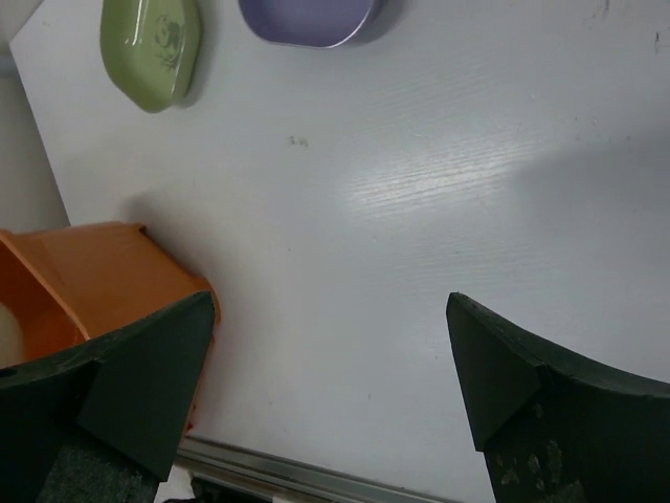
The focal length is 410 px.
[request] Please tell me the depth of the surface at (391, 17) as seen from the camera.
[reply] around 0.32 m
[request] From the camera, how far is the surface at (41, 152)?
[reply] around 0.75 m
[request] Tell me: the surface at (84, 290) or the surface at (68, 85), which is nearer the camera?
[reply] the surface at (84, 290)
[request] Distance from the surface at (41, 152) to the surface at (605, 403)?
[reply] around 0.94 m
[request] Work out which of the surface at (605, 403) and the surface at (419, 385) is closer to the camera.
[reply] the surface at (605, 403)
[request] Tell me the distance from the camera to the surface at (485, 36).
[reply] around 0.29 m
